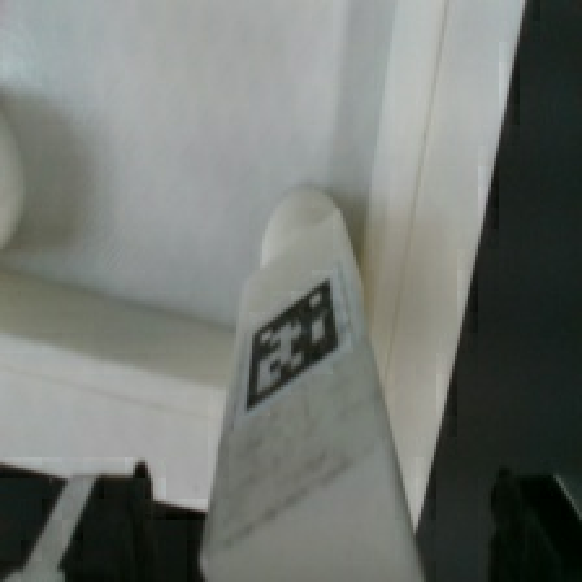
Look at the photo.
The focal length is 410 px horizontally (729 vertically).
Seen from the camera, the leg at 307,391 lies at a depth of 3.0 in.
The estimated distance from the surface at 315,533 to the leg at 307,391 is 0.7 in.
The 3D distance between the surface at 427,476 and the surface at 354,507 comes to 3.5 in.
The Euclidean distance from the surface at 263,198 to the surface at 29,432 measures 3.4 in.
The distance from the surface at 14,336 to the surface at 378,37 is 5.0 in.
